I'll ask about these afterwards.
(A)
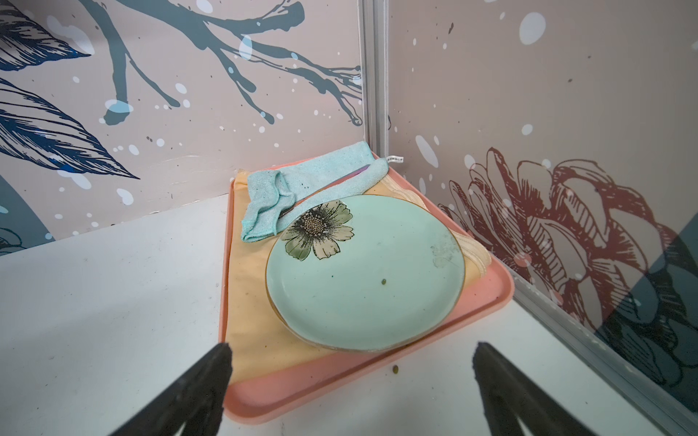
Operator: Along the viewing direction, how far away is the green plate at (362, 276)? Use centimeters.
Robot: It's about 24.7 centimetres away.
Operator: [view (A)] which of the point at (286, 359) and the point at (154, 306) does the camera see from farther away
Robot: That would be the point at (154, 306).
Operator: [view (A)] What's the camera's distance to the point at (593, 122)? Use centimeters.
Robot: Close to 20.1 centimetres.
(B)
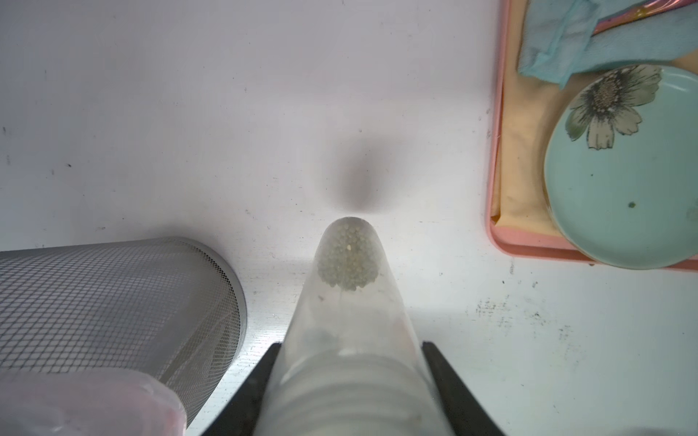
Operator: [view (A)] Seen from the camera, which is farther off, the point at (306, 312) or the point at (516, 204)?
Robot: I think the point at (516, 204).
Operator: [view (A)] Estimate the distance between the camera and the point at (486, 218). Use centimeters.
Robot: 33.2 centimetres, roughly.
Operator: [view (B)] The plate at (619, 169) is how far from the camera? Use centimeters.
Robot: Somewhere near 26.8 centimetres.
